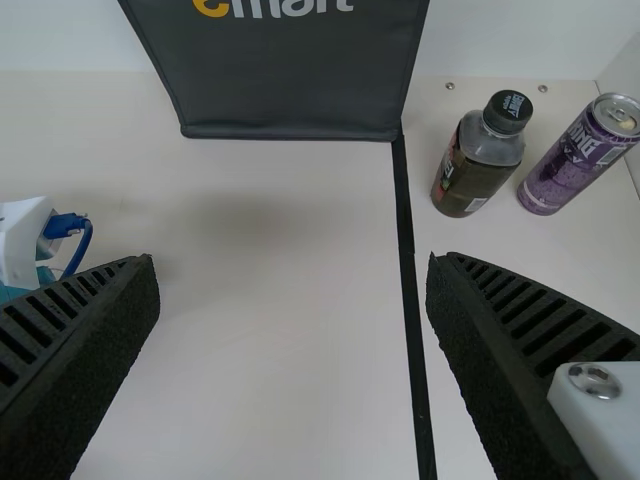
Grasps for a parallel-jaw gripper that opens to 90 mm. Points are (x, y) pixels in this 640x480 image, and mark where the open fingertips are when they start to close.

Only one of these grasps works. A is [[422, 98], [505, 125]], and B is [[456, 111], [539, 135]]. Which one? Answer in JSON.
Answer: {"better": "B", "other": "finger_hits_object"}

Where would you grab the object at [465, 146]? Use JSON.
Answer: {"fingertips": [[454, 112], [539, 142]]}

